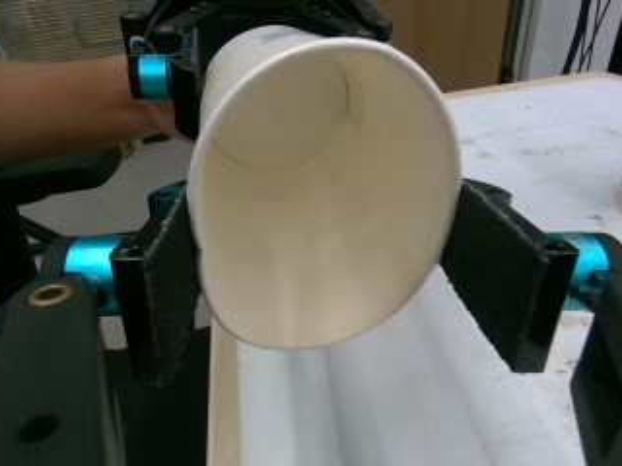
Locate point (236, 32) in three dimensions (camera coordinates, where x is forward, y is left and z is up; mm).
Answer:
(197, 35, 95)

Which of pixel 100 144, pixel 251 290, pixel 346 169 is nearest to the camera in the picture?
pixel 251 290

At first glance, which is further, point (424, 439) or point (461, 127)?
point (461, 127)

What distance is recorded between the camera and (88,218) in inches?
68.51

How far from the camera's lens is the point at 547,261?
72 mm

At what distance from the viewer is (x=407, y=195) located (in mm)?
113

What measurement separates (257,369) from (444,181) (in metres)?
0.158

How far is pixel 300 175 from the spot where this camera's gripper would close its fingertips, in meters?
0.049

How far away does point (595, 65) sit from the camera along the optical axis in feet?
5.473

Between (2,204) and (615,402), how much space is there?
1.513 feet

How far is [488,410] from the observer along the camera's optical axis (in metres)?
0.191

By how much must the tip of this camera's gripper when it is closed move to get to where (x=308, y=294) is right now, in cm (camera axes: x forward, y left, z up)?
(0.1, 0.4, -1.0)

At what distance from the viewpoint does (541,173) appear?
0.369 metres

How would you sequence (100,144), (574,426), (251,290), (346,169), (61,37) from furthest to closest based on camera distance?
1. (61,37)
2. (100,144)
3. (574,426)
4. (346,169)
5. (251,290)

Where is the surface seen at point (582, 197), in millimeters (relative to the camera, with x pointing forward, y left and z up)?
(334, -209, 28)

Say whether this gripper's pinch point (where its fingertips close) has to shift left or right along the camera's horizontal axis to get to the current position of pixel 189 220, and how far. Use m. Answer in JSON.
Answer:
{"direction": "left", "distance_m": 0.029}

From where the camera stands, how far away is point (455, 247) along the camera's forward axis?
4.06 inches

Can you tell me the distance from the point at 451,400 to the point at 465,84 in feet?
6.770

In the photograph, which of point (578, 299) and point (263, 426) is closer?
point (578, 299)

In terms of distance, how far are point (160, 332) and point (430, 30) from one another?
204.2 centimetres

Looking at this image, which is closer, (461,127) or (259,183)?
(259,183)

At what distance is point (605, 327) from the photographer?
66 mm

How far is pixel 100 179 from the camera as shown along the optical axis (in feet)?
1.263

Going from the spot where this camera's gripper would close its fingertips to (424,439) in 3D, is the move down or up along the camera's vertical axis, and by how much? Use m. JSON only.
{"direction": "down", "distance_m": 0.082}

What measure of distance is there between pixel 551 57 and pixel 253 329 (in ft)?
7.600

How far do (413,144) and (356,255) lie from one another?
1.39 inches

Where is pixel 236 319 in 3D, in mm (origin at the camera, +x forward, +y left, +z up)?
(96, 17, -20)
